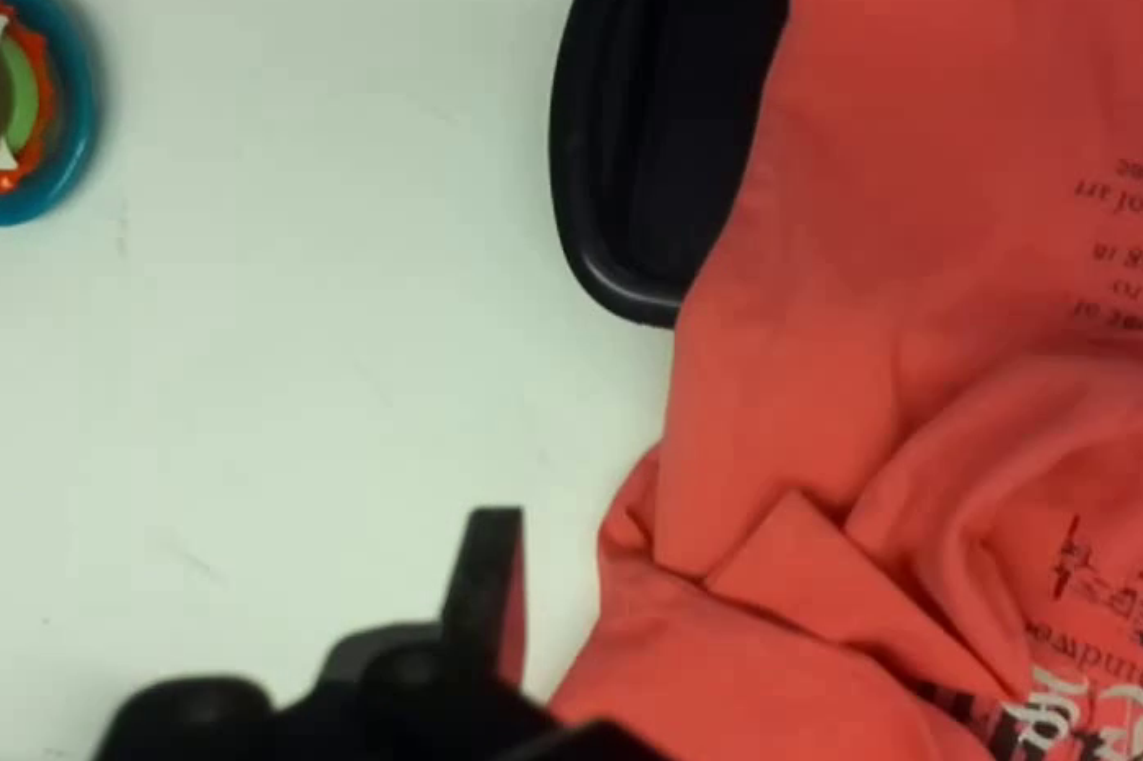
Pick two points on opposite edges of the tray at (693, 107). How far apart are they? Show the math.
Actual span: about 6.8 cm
Opposite edges: (562, 38), (760, 90)
Span in the image = sqrt((760 - 562)^2 + (90 - 38)^2) = 205 px
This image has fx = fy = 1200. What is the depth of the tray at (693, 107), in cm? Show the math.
Depth = focal length * actual span / span in the image = 1200 * 6.8 / 205 = 39.8 cm
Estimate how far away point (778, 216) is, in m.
0.377
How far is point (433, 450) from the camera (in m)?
0.439
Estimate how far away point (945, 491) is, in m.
0.350
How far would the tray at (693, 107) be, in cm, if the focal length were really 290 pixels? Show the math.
Depth = focal length * actual span / span in the image = 290 * 6.8 / 205 = 9.6 cm
